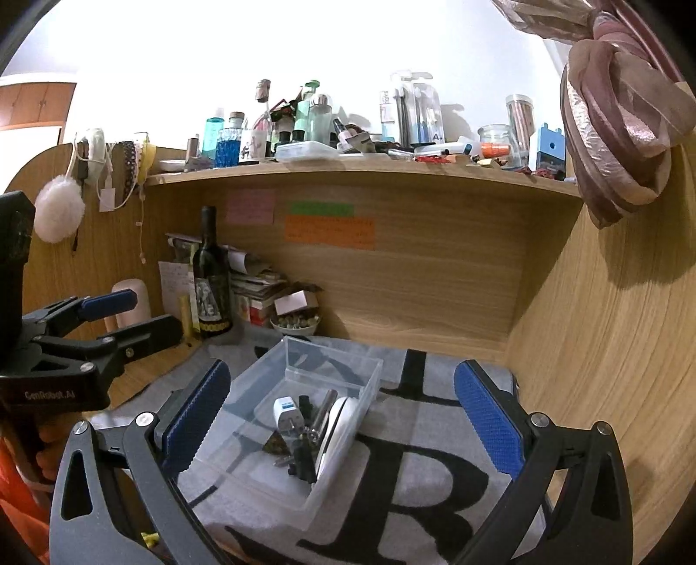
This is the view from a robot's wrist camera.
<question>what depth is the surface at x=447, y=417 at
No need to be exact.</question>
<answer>35 cm</answer>
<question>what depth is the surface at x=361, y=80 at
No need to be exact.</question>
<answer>46 cm</answer>
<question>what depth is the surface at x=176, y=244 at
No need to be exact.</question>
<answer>52 cm</answer>
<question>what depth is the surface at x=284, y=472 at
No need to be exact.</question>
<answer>25 cm</answer>
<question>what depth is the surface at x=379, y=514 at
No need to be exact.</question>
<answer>20 cm</answer>
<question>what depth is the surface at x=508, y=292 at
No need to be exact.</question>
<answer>47 cm</answer>
